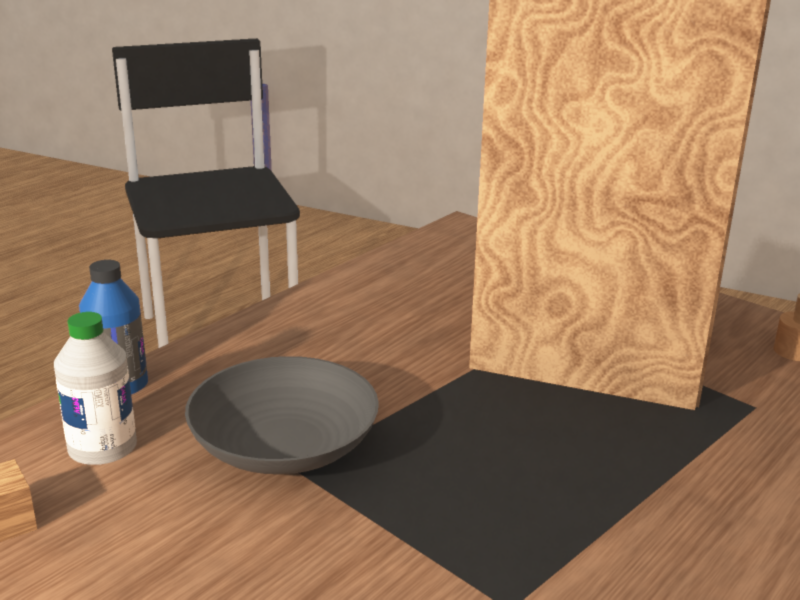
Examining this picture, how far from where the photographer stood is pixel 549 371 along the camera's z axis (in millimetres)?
1083

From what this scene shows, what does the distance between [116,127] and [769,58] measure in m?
2.654

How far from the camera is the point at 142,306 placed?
3261 mm

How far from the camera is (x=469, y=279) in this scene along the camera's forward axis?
1318 mm

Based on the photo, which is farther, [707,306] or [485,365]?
[485,365]

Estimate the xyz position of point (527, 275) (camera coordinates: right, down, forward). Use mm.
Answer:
(132, -25, 1043)

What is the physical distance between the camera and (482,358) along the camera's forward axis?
110.4cm

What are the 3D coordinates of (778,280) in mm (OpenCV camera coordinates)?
(1266, -65, 3367)

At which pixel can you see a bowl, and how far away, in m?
(282, 414), 1.017 m

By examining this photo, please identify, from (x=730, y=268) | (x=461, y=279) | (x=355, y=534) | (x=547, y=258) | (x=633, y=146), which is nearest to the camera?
(x=355, y=534)

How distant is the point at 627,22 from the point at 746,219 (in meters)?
2.602

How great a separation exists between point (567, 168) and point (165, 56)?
7.013 ft

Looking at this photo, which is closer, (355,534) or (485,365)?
(355,534)

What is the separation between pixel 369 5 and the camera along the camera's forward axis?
3.593m

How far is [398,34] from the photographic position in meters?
3.591

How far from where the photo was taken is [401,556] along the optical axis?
0.838 metres

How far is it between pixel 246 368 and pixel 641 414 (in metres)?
0.408

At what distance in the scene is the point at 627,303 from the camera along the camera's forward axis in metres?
1.020
